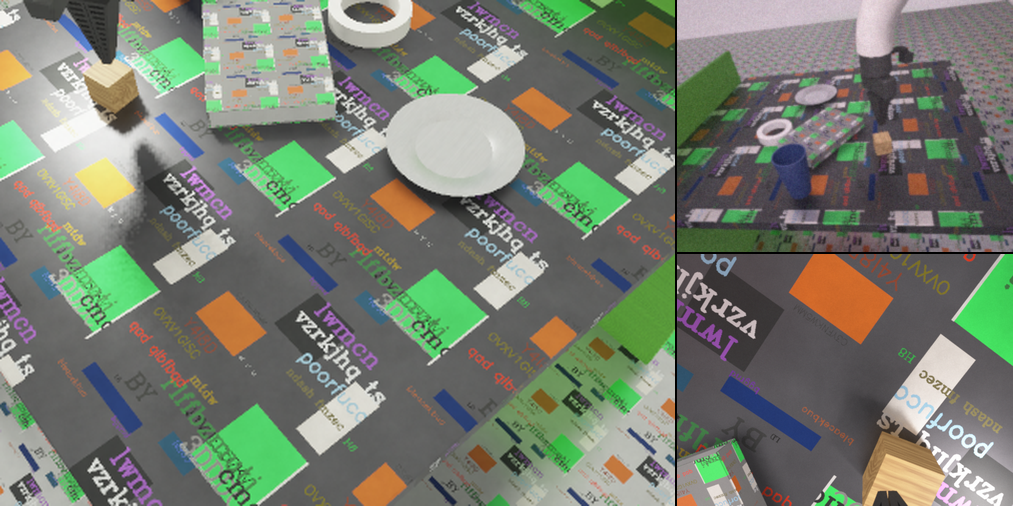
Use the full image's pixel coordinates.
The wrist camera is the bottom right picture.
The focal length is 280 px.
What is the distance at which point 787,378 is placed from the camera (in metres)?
0.209

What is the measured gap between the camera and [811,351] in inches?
8.04

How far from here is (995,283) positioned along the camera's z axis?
0.615ft

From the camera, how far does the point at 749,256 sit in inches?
7.72

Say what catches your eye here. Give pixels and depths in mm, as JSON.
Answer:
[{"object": "cube", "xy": [901, 472], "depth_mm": 172}]

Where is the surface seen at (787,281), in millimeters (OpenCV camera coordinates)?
(-40, -69, 197)

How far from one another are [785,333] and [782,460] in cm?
9.7

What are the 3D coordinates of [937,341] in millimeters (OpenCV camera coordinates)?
(66, -27, 197)

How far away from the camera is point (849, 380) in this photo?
20.6 cm

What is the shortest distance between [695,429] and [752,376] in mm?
61

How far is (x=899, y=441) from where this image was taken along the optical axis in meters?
0.201

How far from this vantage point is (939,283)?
7.49 inches

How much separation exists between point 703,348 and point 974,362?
197 mm

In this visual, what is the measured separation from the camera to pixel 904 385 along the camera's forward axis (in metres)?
0.204

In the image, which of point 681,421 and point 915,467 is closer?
point 915,467

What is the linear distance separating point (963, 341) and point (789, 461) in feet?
0.522

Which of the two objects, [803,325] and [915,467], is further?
[803,325]
